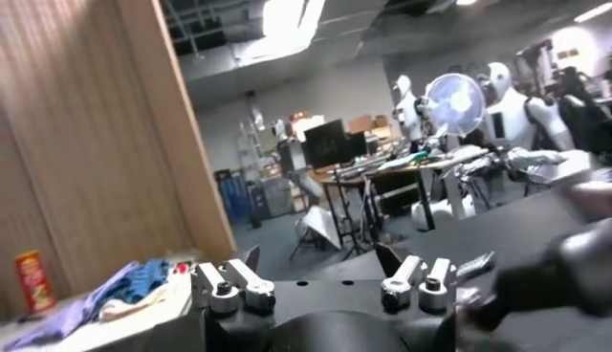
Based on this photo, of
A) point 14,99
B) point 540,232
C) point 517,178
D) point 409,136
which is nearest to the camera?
point 540,232

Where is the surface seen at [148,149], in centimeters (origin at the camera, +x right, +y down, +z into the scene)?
(-69.0, -11.9, 136.5)

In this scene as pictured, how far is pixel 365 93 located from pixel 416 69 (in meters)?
1.21

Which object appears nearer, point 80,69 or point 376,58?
point 80,69

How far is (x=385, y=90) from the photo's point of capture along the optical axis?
698.7cm

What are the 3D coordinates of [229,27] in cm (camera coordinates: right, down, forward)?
(-145.8, -279.9, 585.3)

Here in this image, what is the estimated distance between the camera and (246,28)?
6005 millimetres

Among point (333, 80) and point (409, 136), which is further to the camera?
point (333, 80)

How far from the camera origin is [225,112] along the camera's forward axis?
717.6 centimetres

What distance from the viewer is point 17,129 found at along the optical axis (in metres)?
1.21

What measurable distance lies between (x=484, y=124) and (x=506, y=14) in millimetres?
6205

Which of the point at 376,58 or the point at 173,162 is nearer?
the point at 173,162

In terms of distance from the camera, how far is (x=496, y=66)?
1949 mm

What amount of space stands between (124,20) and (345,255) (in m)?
2.40

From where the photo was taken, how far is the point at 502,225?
25.56 inches

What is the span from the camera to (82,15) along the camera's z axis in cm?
129.4

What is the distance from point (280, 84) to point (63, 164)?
6.17 metres

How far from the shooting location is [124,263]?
130.4 centimetres

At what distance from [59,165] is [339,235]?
8.757ft

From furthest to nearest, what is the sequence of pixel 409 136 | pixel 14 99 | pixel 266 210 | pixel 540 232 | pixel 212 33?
pixel 266 210
pixel 212 33
pixel 409 136
pixel 14 99
pixel 540 232

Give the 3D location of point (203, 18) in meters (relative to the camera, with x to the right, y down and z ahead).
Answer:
(-1.787, -2.726, 5.382)

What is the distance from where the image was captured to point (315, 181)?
420.1cm

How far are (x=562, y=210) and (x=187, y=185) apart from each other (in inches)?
45.53
